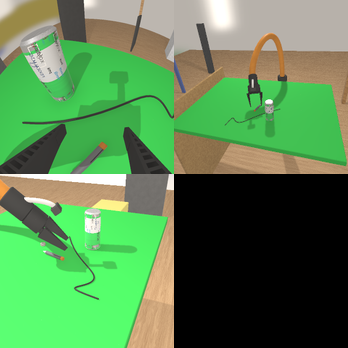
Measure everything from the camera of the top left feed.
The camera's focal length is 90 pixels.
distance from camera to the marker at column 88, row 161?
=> approx. 10 centimetres
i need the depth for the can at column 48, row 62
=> approx. 11 centimetres
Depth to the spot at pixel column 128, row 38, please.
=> approx. 210 centimetres
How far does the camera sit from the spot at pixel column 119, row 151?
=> approx. 11 centimetres
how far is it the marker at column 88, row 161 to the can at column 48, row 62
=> approx. 15 centimetres
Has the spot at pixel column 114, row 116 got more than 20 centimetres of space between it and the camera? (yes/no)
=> no
